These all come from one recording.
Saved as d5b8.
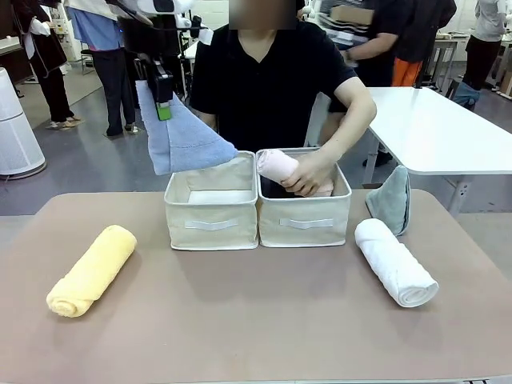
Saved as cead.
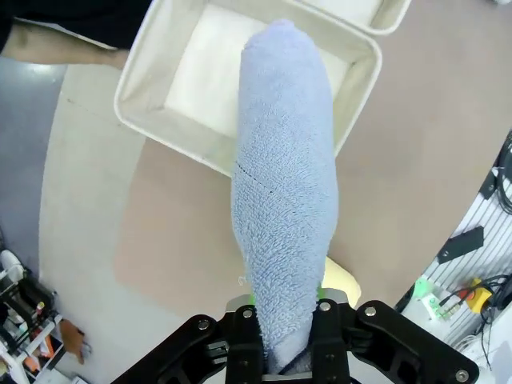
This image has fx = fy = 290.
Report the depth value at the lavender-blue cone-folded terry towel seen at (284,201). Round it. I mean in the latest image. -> Around 13 cm.
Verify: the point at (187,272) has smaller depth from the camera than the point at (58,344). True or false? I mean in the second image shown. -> True.
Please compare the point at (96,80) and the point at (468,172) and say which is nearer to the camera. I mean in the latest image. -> The point at (468,172).
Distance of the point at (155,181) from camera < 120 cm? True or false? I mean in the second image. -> True.
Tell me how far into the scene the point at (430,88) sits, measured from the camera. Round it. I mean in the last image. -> Around 40 cm.
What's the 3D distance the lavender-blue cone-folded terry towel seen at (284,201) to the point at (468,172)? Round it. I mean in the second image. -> Around 49 cm.
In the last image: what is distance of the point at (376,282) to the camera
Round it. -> Around 53 cm.
